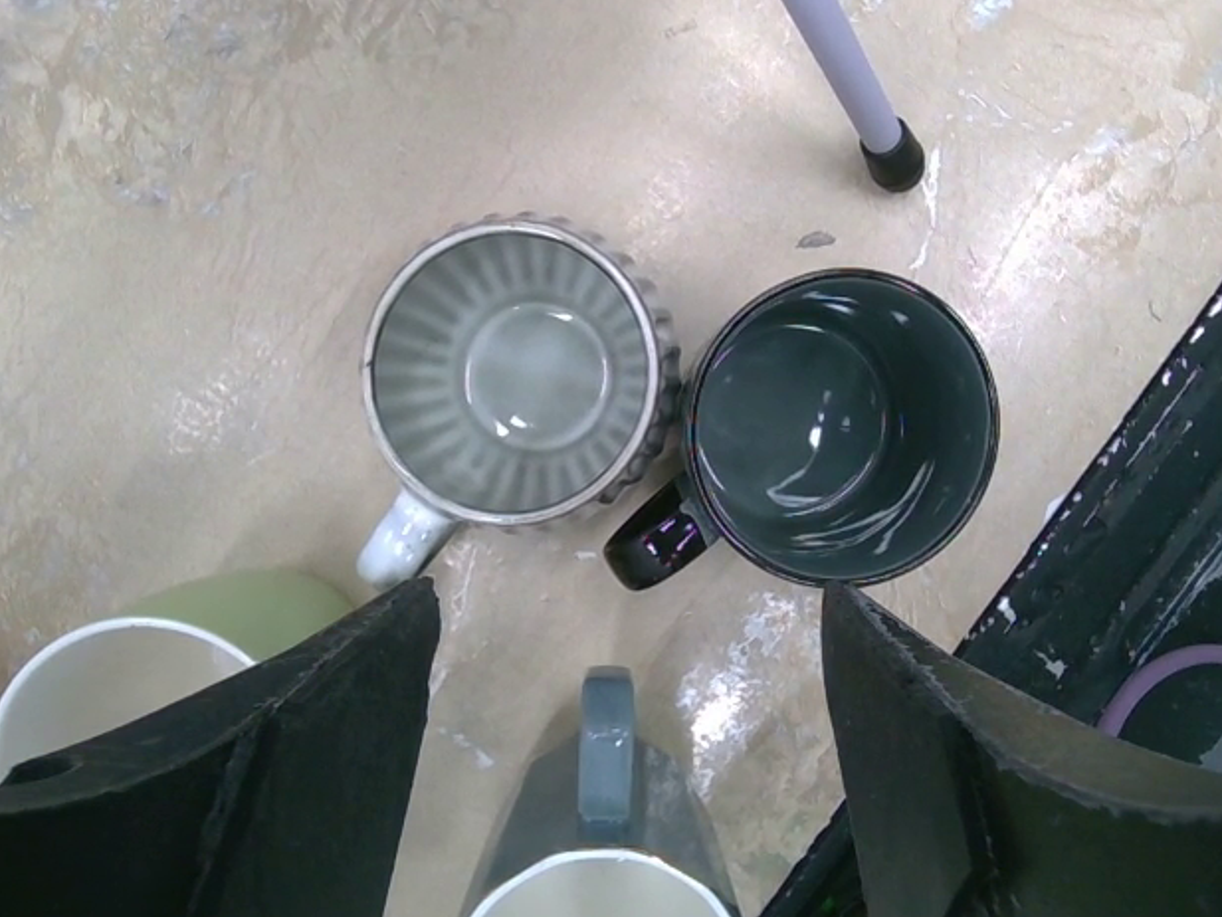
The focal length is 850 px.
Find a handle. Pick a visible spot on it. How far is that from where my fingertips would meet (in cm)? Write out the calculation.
Where the fingertips would meet: pixel (628, 603), depth ≈ 14.8 cm
Handle: pixel (664, 535), depth ≈ 24.8 cm
Forward = object depth − fingertip depth = 24.8 − 14.8 = 10.0 cm
Right of the fingertips ≈ 0.5 cm
Down from the fingertips ≈ -0.3 cm
Distance = √(forward² + right² + down²) = √(10.0² + 0.5² + (-0.3)²) = 10.0 cm
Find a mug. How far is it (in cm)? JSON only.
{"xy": [838, 397], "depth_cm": 31.8}
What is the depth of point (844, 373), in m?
0.32
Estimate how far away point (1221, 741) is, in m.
0.34
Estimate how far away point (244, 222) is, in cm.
30.5
